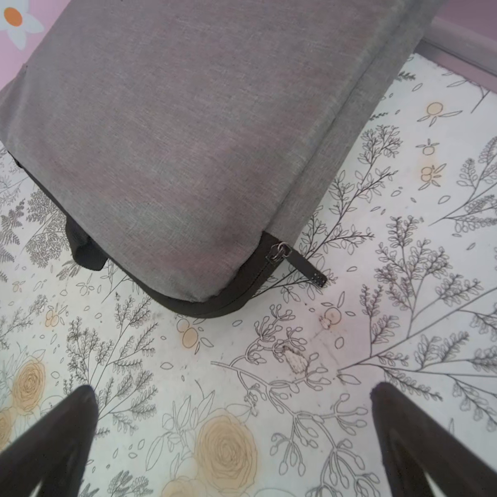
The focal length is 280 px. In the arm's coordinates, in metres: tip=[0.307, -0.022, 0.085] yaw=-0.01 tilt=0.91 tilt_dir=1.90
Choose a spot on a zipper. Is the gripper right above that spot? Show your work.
Zipper: at (280, 252)
Spot straight below the gripper: (287, 389)
Offset right in the picture ≈ 0.006 m, after correcting for the viewing angle (in raw pixels, the point is left of the landing spot)
Offset up in the picture ≈ 0.069 m
Picture right, in the arm's axes = (cos(yaw), sin(yaw)) = (cos(-0.01), sin(-0.01)) = (1.000, -0.010)
Picture up, in the arm's axes = (-sin(yaw), cos(yaw)) = (0.010, 1.000)
Move = offset right · picture right + offset up · picture up = 0.006 · (1.000, -0.010) + 0.069 · (0.010, 1.000) = (0.007, 0.069) m
Goal = tip + move = (0.307, -0.022) + (0.007, 0.069) = (0.314, 0.047) m
Length of the move = √(0.007² + 0.069²) = 0.069 m
Lined up (within 0.02 m)? 0.069 ≥ 0.02, so no
